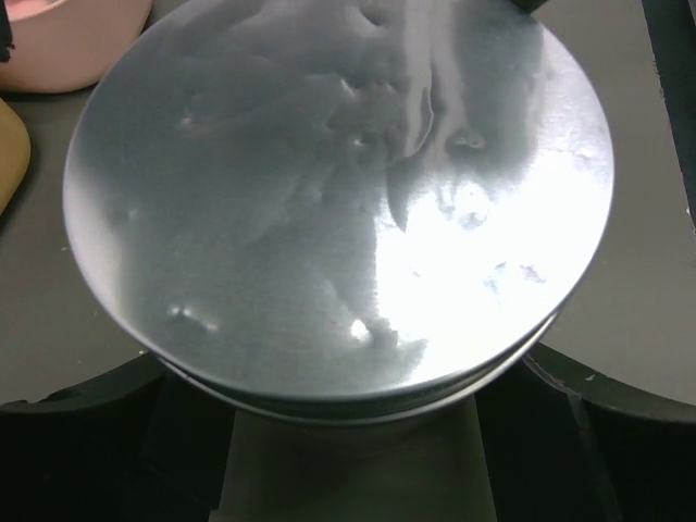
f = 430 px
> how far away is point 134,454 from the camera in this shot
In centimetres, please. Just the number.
3.5
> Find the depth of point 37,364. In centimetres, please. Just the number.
15.3
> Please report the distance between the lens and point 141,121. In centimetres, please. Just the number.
6.8
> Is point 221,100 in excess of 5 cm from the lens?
Yes.
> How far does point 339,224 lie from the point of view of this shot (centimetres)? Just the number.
6.2
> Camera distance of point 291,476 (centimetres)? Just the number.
8.7
